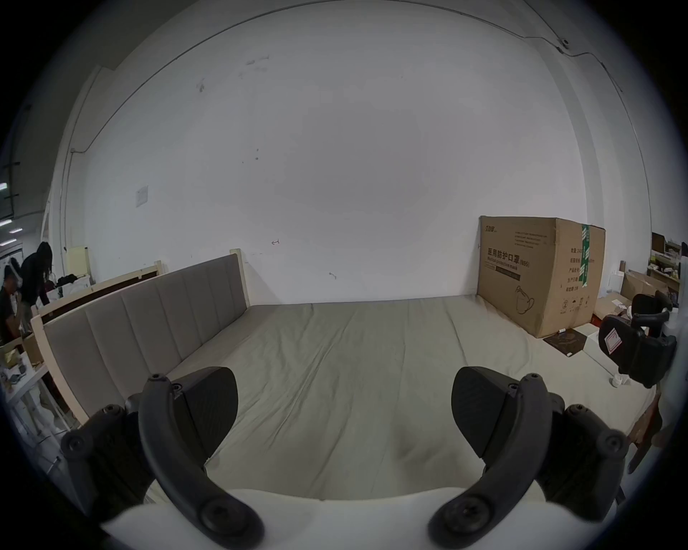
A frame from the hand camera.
In the comparison between the spot at 408,397 and the spot at 279,345, the closer to the camera is the spot at 408,397.
The distance from the camera to the spot at 400,167 exceeds that to the spot at 313,453 by 697 millimeters.
Of the pair the spot at 252,310 and the spot at 384,435, the one farther out is the spot at 252,310.
The direct distance between the spot at 313,453 and the spot at 408,397 works out to 282 millimeters.
The vector from the spot at 384,435 to the spot at 279,345 has a length of 548 millimeters.
Measured from the camera, the spot at 482,195 is 1003 millimeters away.
